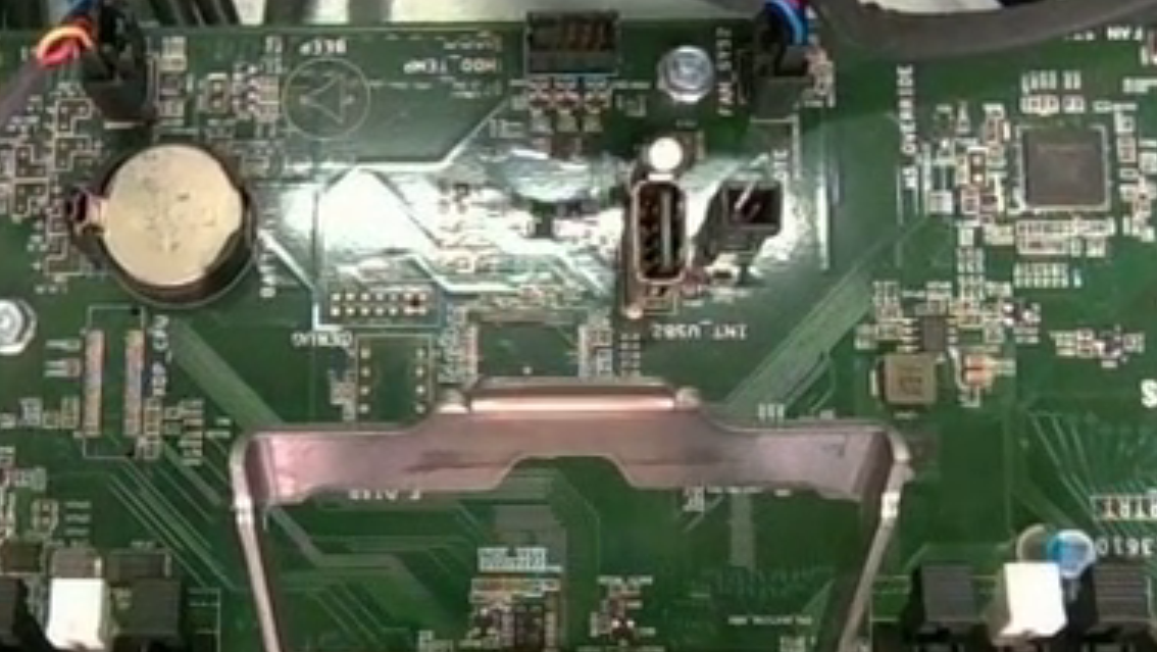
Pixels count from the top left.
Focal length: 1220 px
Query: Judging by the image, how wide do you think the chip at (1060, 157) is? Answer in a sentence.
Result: The width of the chip at (1060, 157) is 0.011 m.
